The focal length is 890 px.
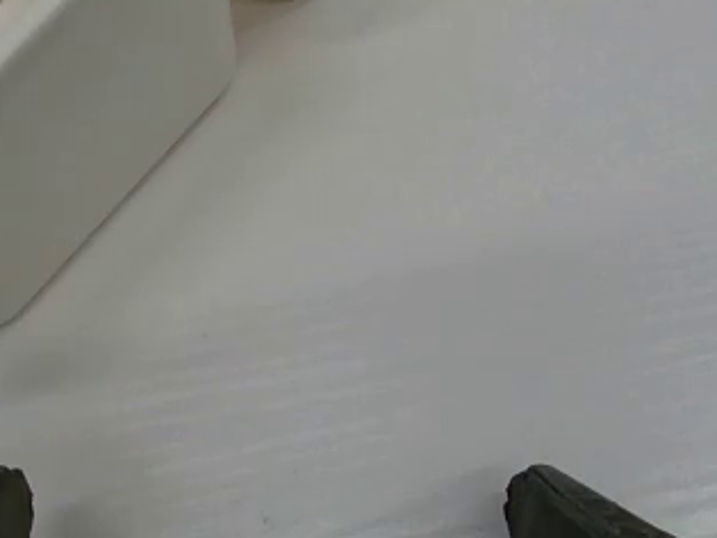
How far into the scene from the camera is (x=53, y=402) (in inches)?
6.59

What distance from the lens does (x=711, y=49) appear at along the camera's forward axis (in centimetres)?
18.8

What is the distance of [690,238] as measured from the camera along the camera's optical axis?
0.557 ft

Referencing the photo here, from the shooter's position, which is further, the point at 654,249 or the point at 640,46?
the point at 640,46

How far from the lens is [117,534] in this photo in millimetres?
155

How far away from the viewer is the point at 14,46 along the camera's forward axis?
0.419 ft

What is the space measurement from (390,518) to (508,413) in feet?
0.092

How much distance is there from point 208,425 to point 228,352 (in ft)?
0.048

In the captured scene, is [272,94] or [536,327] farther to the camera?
[272,94]

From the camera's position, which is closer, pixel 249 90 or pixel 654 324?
pixel 654 324

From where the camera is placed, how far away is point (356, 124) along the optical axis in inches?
7.41

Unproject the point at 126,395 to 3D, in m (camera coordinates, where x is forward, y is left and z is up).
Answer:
(0.166, 0.044, -0.024)

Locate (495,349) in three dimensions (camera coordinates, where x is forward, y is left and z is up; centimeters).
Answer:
(16.4, -2.5, -1.5)

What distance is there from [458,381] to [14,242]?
0.271ft

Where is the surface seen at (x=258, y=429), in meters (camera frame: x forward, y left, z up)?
(0.161, 0.018, -0.030)

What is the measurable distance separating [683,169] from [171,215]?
10.0 cm

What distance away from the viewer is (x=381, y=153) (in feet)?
0.606

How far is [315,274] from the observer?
0.174 m

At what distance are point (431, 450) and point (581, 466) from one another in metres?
0.026

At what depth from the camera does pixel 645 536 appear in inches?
4.20

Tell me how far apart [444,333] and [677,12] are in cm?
8.4
